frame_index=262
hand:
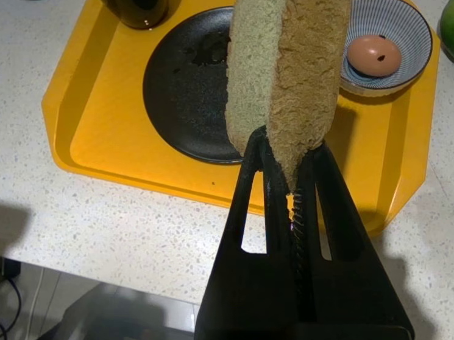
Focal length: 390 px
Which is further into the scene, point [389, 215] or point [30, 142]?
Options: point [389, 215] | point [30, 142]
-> point [30, 142]
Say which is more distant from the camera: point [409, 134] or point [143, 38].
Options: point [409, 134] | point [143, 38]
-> point [143, 38]
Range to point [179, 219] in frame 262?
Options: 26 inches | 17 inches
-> 17 inches
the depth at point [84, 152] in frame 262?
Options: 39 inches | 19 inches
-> 19 inches
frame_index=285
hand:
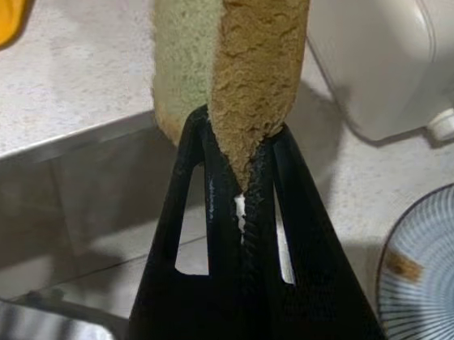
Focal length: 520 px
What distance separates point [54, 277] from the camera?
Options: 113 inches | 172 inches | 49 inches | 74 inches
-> 49 inches
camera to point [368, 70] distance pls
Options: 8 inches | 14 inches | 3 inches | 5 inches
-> 14 inches
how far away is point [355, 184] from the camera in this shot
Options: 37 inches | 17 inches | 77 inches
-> 17 inches
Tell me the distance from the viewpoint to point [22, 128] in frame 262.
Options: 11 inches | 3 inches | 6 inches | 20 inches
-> 20 inches
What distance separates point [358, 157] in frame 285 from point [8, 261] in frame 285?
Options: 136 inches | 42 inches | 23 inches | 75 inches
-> 42 inches
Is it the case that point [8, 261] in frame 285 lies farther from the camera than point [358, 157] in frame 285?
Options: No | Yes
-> Yes
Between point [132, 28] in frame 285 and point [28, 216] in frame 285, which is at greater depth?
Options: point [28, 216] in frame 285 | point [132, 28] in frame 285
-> point [28, 216] in frame 285
